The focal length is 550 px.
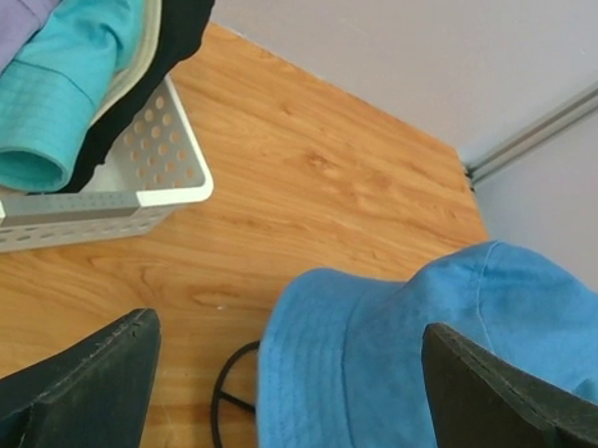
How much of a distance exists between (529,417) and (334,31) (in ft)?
2.142

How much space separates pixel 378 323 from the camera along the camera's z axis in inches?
11.88

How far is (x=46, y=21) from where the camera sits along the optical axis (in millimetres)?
316

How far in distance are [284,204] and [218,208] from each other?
0.090 m

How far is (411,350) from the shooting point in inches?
10.90

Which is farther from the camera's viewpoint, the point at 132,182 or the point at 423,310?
the point at 132,182

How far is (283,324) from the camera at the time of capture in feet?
1.058

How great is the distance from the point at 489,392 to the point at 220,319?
359 mm

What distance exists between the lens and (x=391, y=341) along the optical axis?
11.29 inches

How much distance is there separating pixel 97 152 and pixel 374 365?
210mm

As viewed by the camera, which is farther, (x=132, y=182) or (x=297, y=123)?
(x=297, y=123)

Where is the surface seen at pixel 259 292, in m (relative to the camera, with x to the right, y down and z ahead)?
(-0.035, 0.060, 0.481)

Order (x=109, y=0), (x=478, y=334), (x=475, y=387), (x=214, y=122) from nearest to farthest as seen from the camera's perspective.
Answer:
(x=475, y=387), (x=478, y=334), (x=109, y=0), (x=214, y=122)

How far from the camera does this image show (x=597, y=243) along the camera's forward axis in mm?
827

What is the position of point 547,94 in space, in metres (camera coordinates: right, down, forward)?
(0.380, -0.198, 0.861)

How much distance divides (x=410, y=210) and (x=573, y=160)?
0.331m

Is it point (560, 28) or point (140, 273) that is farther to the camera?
point (560, 28)

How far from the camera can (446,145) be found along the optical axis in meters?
0.926

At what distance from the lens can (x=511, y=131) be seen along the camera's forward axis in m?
0.929

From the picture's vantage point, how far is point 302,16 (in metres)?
0.652

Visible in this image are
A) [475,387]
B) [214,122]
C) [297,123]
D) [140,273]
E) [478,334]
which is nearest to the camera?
[475,387]

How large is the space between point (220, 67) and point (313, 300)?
0.354m

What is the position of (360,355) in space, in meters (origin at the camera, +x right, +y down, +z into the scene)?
(0.033, 0.071, 0.293)
